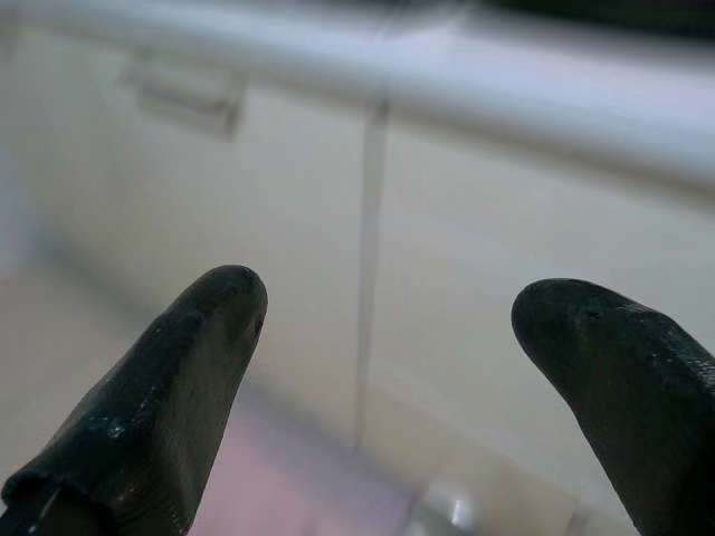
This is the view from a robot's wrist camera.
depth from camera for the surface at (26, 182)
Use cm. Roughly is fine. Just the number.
92
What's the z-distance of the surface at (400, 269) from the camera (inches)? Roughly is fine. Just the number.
17
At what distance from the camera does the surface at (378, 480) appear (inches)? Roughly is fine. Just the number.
29
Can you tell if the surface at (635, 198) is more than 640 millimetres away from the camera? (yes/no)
No
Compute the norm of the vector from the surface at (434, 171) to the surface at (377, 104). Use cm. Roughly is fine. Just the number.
7
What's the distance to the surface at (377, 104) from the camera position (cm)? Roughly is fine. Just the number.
36
